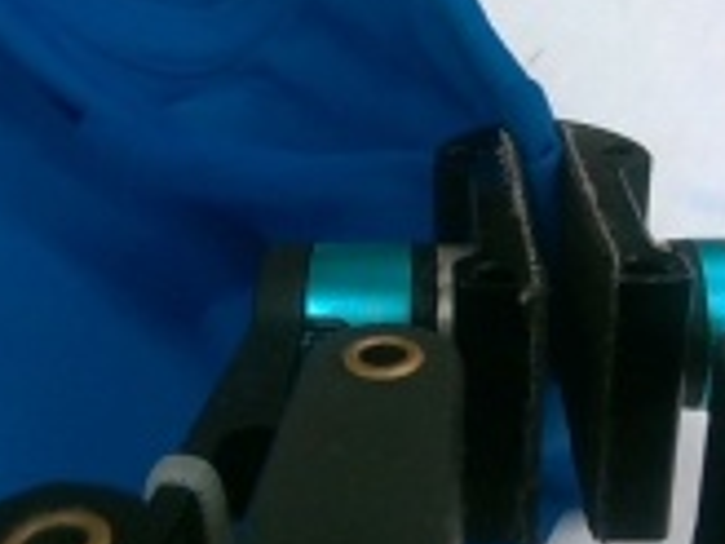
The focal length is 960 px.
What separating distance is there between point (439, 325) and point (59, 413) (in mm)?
118

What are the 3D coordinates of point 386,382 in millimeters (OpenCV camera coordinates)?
(2, 8, 72)

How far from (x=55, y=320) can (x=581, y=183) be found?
0.128 metres

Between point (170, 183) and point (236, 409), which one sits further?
point (170, 183)

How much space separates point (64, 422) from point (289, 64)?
78 mm

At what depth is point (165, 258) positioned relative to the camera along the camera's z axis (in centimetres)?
20.0

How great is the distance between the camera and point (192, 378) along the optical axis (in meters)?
0.187

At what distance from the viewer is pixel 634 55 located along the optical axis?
0.230m

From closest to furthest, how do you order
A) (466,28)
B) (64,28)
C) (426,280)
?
(426,280), (466,28), (64,28)

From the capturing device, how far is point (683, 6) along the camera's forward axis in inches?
9.42

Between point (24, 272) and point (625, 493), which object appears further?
point (24, 272)

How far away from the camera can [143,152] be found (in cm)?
19.9

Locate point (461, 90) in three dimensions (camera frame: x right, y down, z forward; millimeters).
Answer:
(16, -29, 149)

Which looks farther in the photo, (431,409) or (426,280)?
(426,280)

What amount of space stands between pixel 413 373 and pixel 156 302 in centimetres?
13.1

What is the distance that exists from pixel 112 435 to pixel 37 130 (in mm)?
80

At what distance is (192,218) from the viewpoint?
197 millimetres

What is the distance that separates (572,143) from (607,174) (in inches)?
0.43

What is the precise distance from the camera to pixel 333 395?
0.232 feet

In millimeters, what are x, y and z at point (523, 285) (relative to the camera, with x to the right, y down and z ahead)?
(15, 1, 86)

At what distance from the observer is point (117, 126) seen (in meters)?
0.203

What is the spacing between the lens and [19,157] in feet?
0.721

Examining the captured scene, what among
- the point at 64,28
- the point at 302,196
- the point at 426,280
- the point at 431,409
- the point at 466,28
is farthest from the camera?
the point at 64,28
